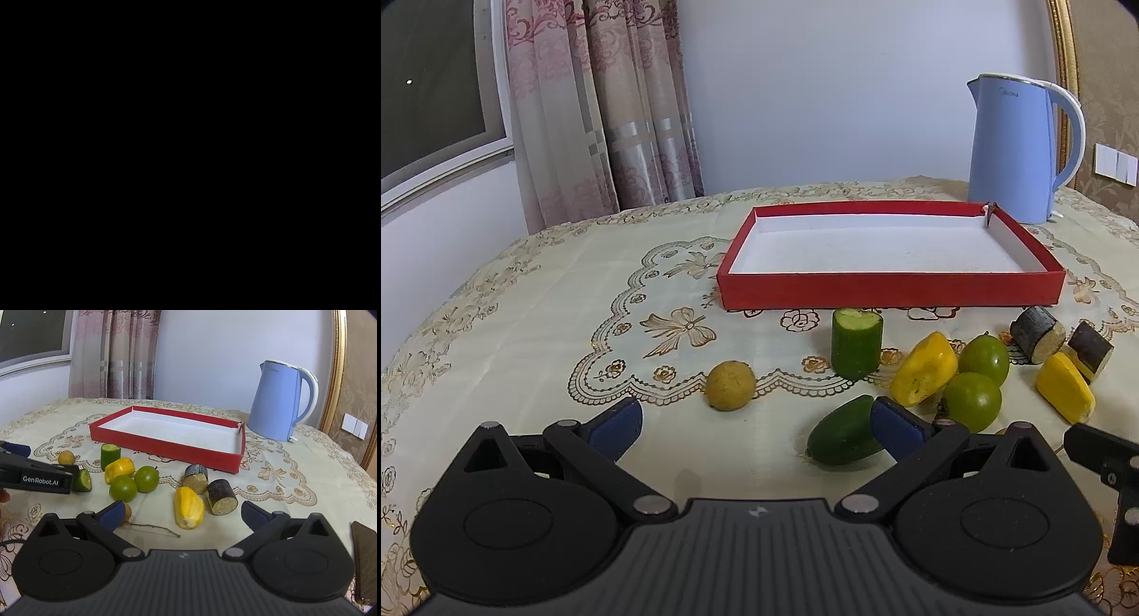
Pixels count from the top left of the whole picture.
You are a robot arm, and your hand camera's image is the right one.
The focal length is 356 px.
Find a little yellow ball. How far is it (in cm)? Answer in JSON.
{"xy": [730, 385], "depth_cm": 20.1}
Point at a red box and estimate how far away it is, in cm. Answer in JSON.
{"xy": [888, 288], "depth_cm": 26.4}
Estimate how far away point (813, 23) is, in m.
0.870
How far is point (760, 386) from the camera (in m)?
0.226
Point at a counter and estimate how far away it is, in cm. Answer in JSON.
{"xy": [538, 304], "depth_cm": 36.8}
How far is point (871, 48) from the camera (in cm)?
86.1
